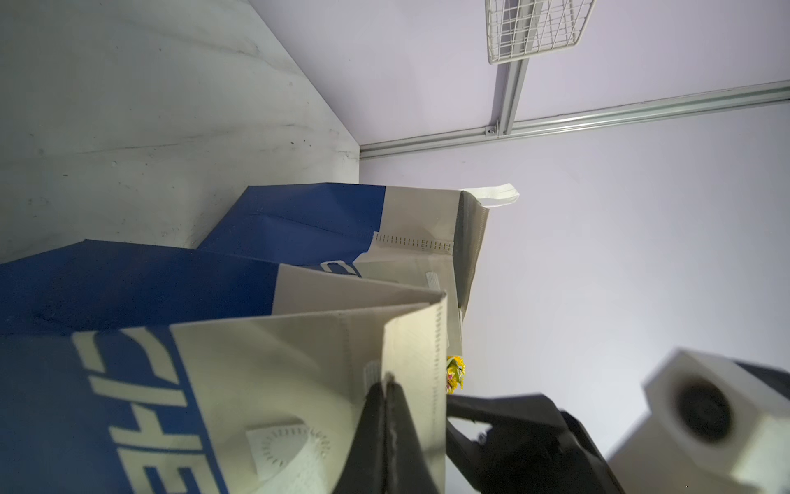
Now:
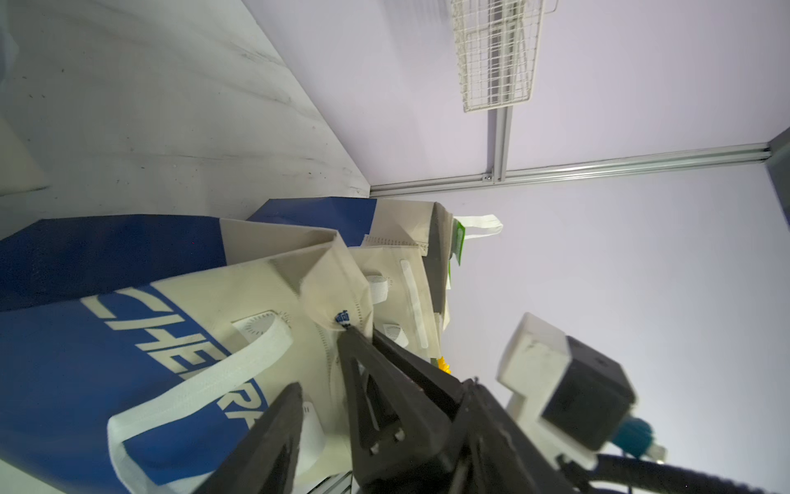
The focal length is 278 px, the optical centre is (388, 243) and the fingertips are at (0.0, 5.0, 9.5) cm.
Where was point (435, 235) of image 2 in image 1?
[461, 230]
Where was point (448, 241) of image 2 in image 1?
[477, 236]
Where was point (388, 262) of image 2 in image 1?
[411, 273]
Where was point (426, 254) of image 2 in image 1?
[452, 254]
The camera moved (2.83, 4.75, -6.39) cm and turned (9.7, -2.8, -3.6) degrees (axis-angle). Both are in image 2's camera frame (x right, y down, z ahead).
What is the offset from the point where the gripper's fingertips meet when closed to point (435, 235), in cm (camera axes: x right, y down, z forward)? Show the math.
Same point in image 1: (461, 230)
Lens distortion: small
With the camera's turn undone = (461, 230) rotated by (-9.7, 2.8, 3.6) degrees = (476, 283)
Disparity in y = 283 - 235 = 48 px
Pixels from centre = 283 - 243 = 40 px
Depth = (focal length · move down - pixels from centre · move ahead) / disparity = (278 · 4.75 - 40 · (-6.39)) / 48 = (1320.5 - (-255.6)) / 48 = 1576.1 / 48 = 32.8 cm
Right of the camera = (x - centre x) · depth / focal length = (435 - 388) · 32.8 / 278 = 5.5 cm
Down from the camera = (y - centre y) · depth / focal length = (235 - 243) · 32.8 / 278 = -0.9 cm
Offset = (right, down, depth) - fingertips = (5.5, -0.9, 32.8) - (0.0, 5.0, 9.5) = (5.5, -5.9, 23.3) cm
Would the fingertips close on that exact spot? no
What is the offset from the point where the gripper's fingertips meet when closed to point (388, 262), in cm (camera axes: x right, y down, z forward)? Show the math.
Same point in image 1: (411, 273)
Lens distortion: small
With the camera's turn undone = (411, 273) rotated by (-9.7, 2.8, 3.6) degrees = (422, 324)
Disparity in y = 324 - 262 = 62 px
Pixels from centre = 324 - 243 = 81 px
Depth = (focal length · move down - pixels from centre · move ahead) / disparity = (278 · 4.75 - 81 · (-6.39)) / 62 = (1320.5 - (-517.59)) / 62 = 1838.09 / 62 = 29.6 cm
Right of the camera ≈ 0.0 cm
Down from the camera ≈ 1.8 cm
Offset = (right, down, depth) - fingertips = (0.0, 1.8, 29.6) - (0.0, 5.0, 9.5) = (0.0, -3.2, 20.1) cm
Would the fingertips close on that exact spot? no
